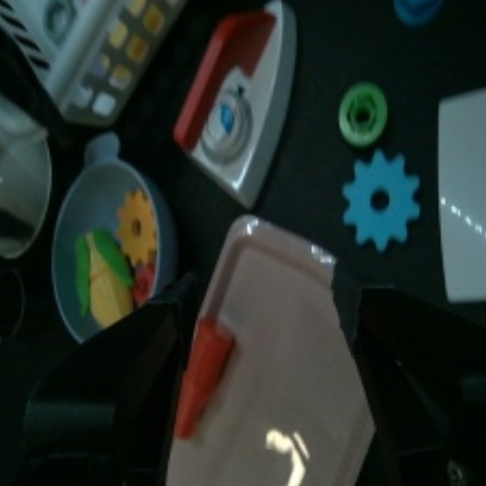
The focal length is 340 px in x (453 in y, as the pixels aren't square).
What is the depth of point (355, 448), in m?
0.224
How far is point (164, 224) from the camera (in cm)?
26.3
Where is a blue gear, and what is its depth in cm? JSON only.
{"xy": [383, 177], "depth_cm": 23.3}
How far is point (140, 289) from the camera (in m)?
0.291
